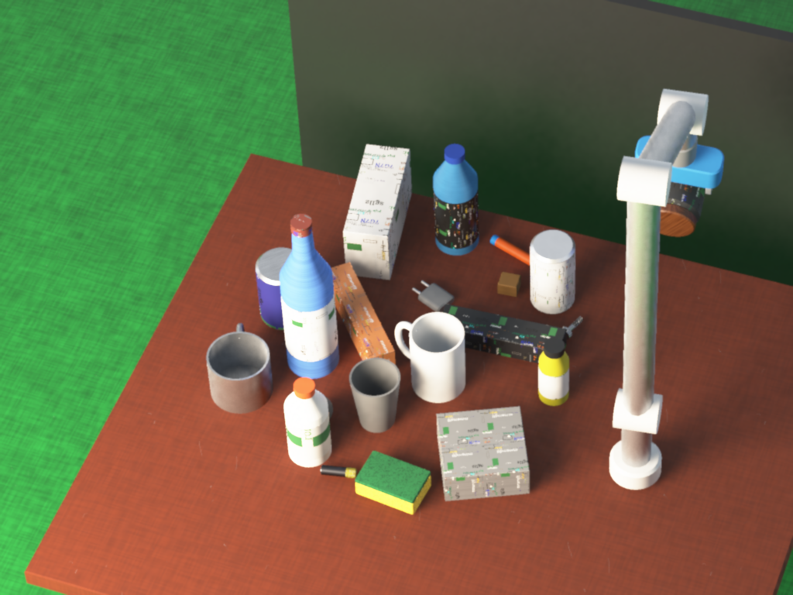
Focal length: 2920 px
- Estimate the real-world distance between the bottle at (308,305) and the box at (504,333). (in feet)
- around 1.0 ft
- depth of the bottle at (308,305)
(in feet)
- around 13.6 ft
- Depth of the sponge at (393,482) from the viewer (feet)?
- around 13.5 ft
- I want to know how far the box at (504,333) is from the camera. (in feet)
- around 14.0 ft
